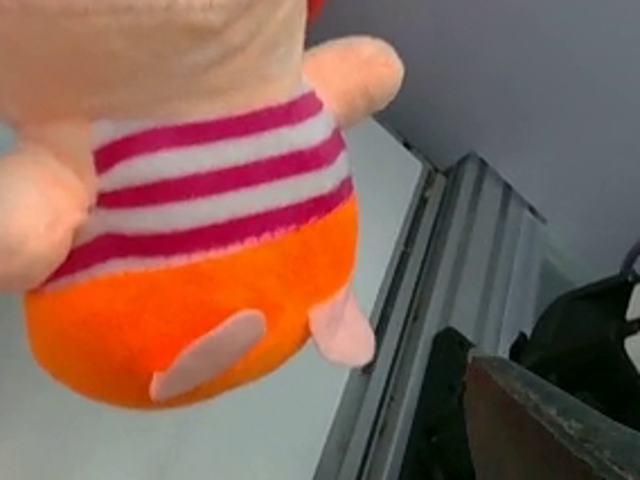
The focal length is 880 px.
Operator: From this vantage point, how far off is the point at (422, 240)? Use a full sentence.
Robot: In this image, the depth of the point at (422, 240) is roughly 63.3 cm.
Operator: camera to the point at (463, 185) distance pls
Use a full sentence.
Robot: The point at (463, 185) sits 70.3 cm from the camera.
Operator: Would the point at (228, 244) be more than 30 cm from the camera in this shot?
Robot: No
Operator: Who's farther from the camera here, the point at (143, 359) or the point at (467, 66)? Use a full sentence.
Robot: Of the point at (143, 359) and the point at (467, 66), the more distant from the viewpoint is the point at (467, 66).
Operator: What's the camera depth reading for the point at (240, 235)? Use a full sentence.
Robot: The point at (240, 235) lies at roughly 19.7 cm from the camera.
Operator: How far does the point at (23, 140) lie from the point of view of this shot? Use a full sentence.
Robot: From where the picture was taken, the point at (23, 140) is about 18.6 cm away.
